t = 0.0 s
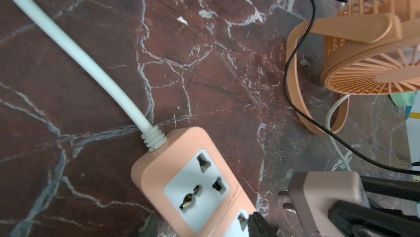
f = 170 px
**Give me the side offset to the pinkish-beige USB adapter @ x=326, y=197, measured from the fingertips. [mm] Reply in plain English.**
Best guess: 88 mm right.

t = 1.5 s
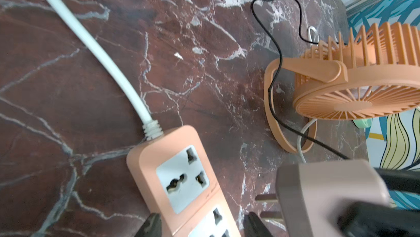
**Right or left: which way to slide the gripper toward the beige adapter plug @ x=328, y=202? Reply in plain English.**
Should be right.

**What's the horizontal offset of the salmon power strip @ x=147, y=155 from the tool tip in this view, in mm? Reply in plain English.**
34 mm left to line up with the salmon power strip @ x=147, y=155.

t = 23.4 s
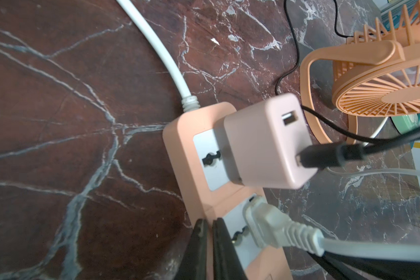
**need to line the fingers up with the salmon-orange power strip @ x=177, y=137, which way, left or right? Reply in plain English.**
From what I can see, left.

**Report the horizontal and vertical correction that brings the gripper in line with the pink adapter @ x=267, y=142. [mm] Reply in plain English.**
The offset is 27 mm right and 50 mm up.

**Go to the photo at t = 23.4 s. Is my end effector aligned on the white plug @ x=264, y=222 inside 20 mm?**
No.

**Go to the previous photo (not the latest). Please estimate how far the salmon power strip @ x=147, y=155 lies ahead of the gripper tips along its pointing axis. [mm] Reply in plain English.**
The salmon power strip @ x=147, y=155: 27 mm.

